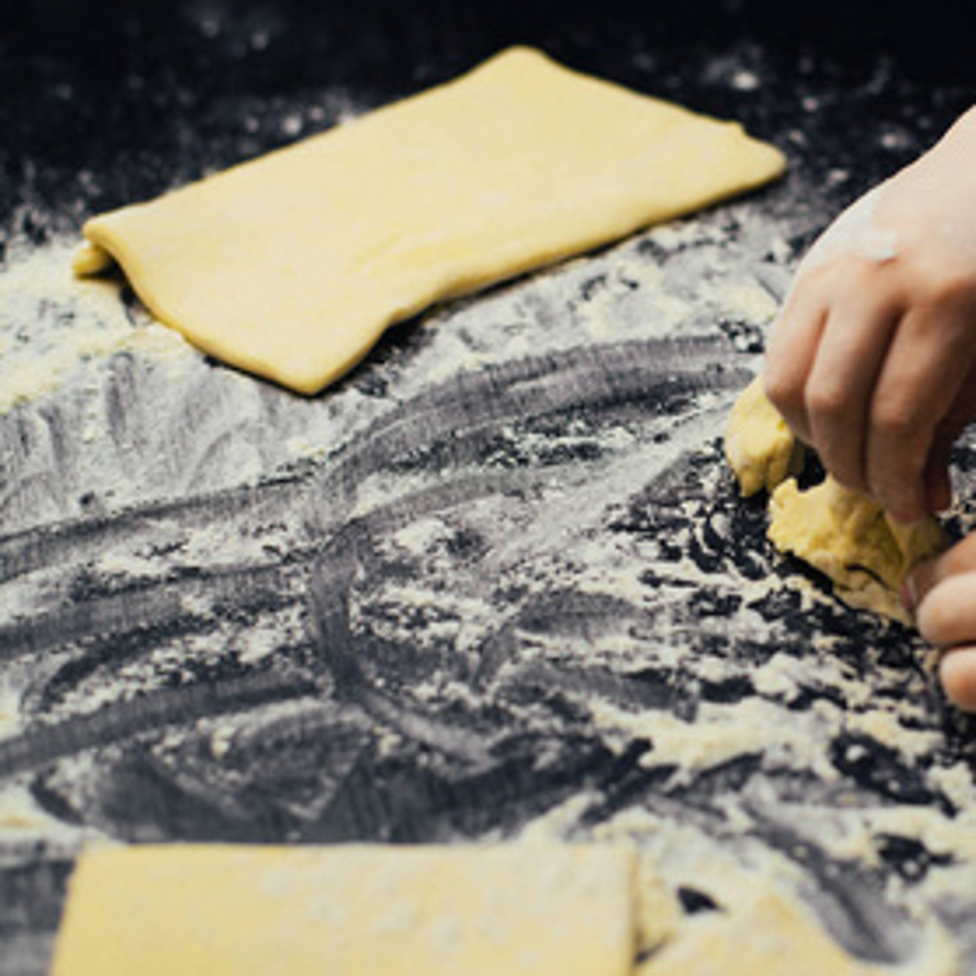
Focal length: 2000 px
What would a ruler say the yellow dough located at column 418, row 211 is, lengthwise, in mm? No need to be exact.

193 mm

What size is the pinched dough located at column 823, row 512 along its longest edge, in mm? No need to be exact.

61 mm

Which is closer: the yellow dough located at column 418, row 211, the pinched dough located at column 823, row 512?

the pinched dough

